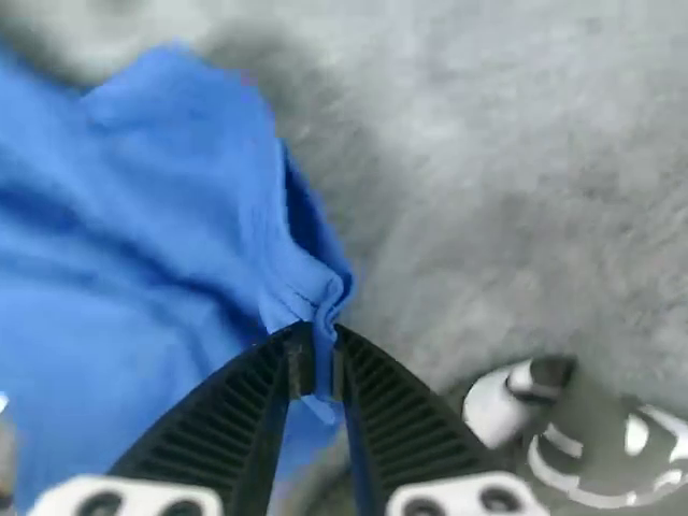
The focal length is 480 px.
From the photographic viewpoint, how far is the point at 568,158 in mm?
136

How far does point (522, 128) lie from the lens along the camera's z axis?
0.437 ft

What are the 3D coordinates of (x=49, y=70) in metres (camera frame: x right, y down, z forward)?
(-0.081, -0.050, 0.129)

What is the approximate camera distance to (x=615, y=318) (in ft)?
0.529

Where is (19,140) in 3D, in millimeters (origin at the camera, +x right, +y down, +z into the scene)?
(-93, -33, 134)

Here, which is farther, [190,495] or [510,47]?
[510,47]

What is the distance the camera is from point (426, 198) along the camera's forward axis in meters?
0.144

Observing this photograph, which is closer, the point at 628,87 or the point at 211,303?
the point at 628,87

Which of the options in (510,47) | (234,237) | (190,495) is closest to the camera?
(190,495)

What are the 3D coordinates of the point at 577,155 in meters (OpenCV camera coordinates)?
(0.062, -0.029, 0.136)

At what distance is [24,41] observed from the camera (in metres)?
0.128

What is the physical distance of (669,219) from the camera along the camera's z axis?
144mm

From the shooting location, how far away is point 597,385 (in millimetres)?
147

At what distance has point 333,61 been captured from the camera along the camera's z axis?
0.127 metres

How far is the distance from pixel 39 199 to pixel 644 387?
0.210 m

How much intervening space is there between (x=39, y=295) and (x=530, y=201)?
157 mm

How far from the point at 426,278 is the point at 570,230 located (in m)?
0.046

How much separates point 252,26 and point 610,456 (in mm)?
157

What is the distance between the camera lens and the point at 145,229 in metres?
0.147

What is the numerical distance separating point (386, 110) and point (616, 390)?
13.1 centimetres

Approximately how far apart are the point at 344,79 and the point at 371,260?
0.056m

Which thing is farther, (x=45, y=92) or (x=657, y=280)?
(x=657, y=280)

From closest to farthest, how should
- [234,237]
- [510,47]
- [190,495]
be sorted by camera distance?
[190,495] < [510,47] < [234,237]
